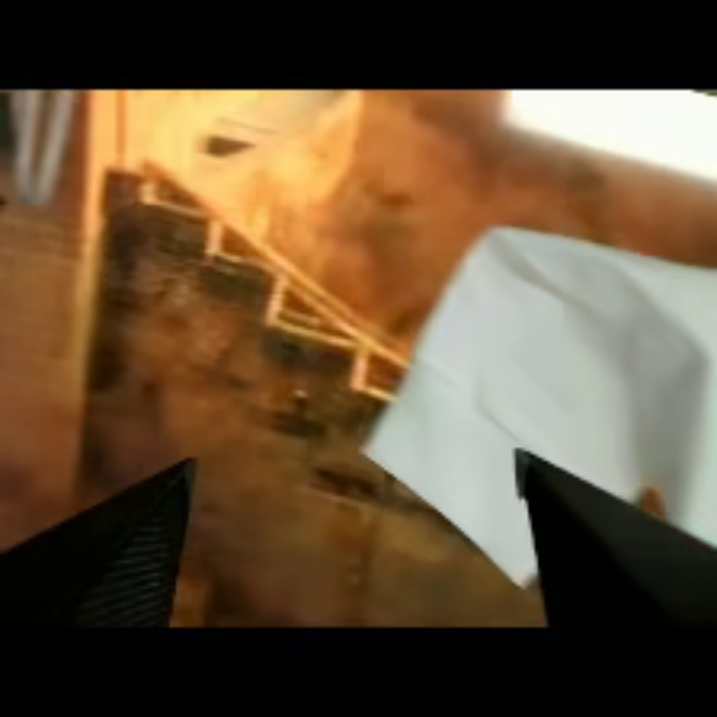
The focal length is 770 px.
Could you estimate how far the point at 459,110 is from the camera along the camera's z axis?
0.337 m

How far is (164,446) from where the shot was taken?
0.357 m

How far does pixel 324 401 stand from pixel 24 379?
0.461ft

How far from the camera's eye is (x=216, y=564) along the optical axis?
0.362 m

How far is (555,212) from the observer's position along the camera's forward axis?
0.338 m

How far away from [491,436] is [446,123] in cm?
14.0

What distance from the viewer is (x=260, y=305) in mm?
349

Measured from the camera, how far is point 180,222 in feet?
1.140

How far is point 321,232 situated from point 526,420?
0.406 ft

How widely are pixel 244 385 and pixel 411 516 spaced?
9.8 centimetres

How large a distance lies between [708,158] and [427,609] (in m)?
0.238

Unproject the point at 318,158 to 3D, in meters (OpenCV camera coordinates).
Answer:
(-0.007, -0.094, 0.342)

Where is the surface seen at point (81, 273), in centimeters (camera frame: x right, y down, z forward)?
(-11.6, -4.4, 35.2)

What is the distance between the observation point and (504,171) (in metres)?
0.338

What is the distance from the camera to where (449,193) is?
0.339 meters

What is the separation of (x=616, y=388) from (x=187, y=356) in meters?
0.192

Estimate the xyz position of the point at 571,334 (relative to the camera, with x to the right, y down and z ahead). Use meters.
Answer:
(0.103, -0.016, 0.334)

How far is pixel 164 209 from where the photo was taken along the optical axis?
0.347 m
